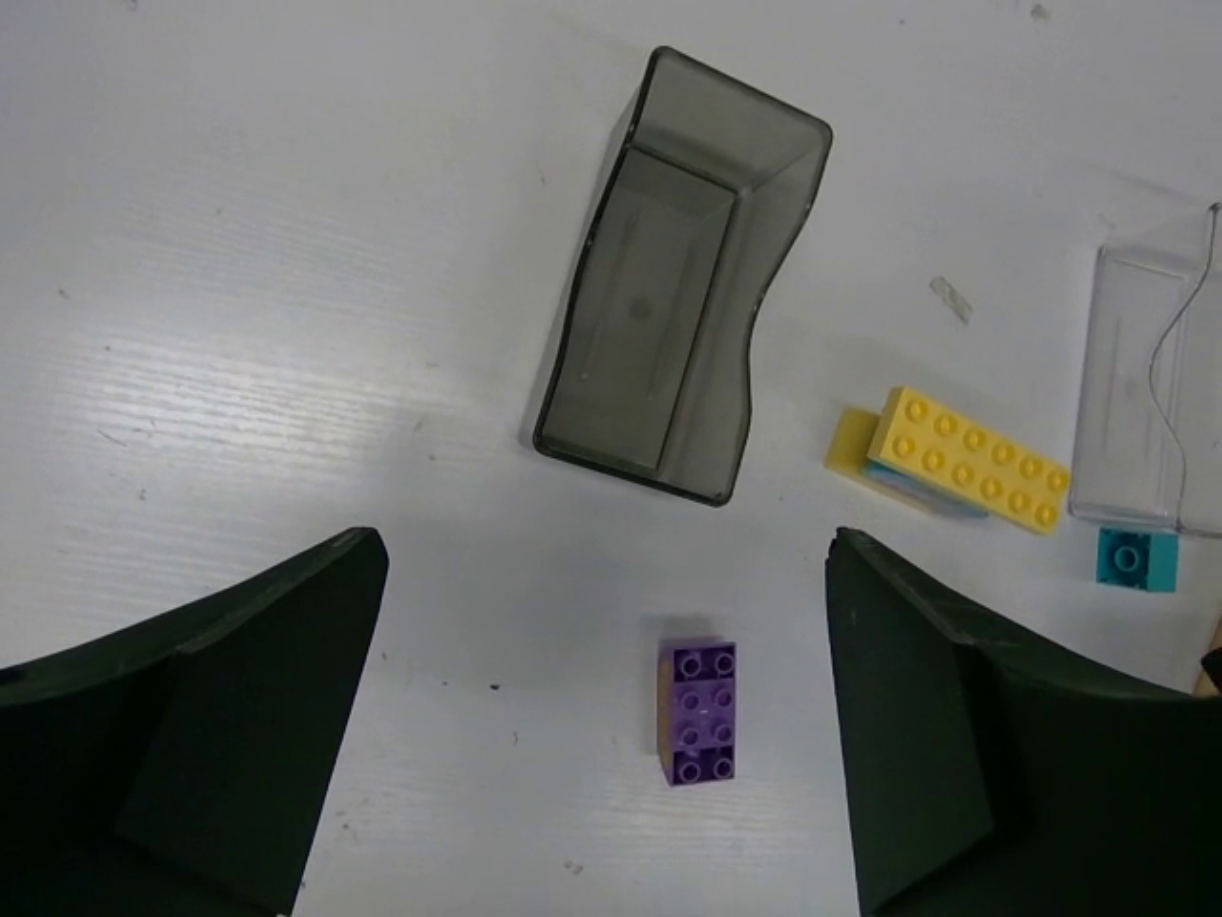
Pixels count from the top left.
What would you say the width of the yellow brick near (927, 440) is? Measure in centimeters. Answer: 3.1 centimeters
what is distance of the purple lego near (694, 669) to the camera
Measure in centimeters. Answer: 33.3 centimeters
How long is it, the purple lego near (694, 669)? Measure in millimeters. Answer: 62 millimeters
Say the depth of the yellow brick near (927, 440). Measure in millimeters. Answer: 309 millimeters
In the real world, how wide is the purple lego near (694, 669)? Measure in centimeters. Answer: 3.5 centimeters
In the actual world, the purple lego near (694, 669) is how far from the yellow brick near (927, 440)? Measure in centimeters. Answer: 14.0 centimeters
